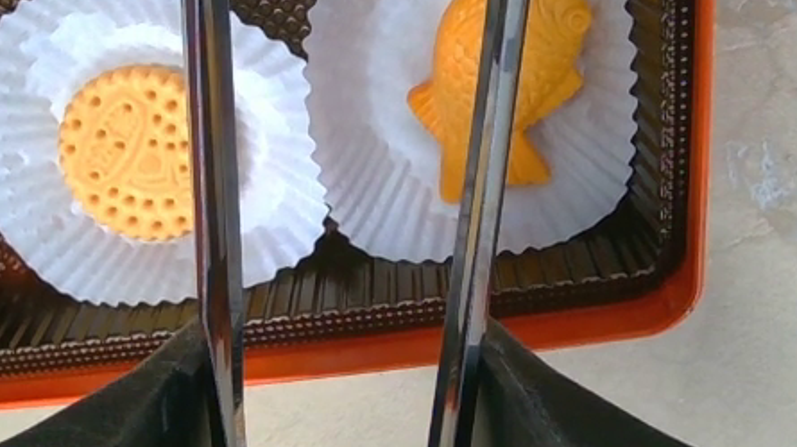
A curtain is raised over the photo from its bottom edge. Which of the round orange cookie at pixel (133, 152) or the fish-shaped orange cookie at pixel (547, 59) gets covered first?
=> the round orange cookie
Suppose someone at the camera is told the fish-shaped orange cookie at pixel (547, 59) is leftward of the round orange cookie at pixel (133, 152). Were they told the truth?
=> no
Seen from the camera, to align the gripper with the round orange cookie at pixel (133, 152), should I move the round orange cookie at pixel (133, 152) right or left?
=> right
